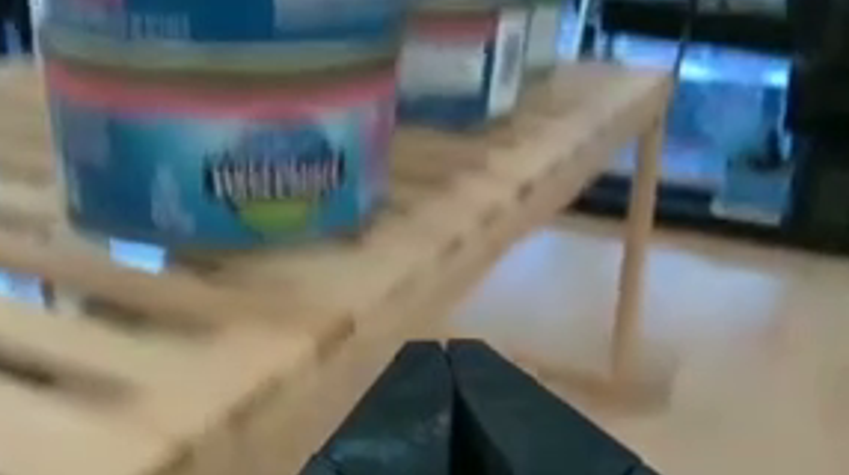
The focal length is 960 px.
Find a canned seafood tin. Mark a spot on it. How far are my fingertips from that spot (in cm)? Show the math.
Where the fingertips would meet: at (445, 386), depth ≈ 11.0 cm
Canned seafood tin: at (212, 161), depth ≈ 19.5 cm
Forward = object depth - fingertip depth = 19.5 - 11.0 = 8.5 cm
Right of the fingertips ≈ -3.9 cm
Down from the fingertips ≈ -3.1 cm
Straight-line distance = √(forward² + right² + down²) = √(8.5² + (-3.9)² + (-3.1)²) = 9.9 cm
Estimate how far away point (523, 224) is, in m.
0.27
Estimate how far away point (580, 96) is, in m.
0.39
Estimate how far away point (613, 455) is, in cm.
7.6
